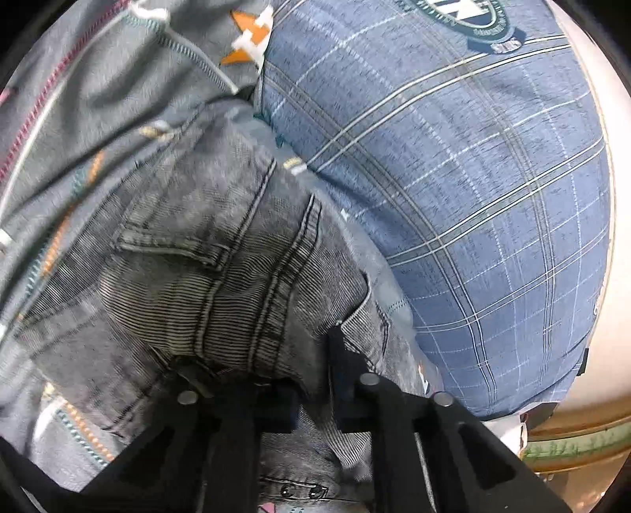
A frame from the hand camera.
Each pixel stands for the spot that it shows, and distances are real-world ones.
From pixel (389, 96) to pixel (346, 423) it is 25.4cm.
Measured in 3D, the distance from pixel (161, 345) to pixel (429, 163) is 26.6cm.
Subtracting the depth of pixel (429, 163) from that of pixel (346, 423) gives -14.6cm.
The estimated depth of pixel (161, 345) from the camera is 8.7cm.
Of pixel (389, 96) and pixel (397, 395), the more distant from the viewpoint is pixel (389, 96).
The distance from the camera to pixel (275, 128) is 23.3cm.
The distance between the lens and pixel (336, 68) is 17.3cm.
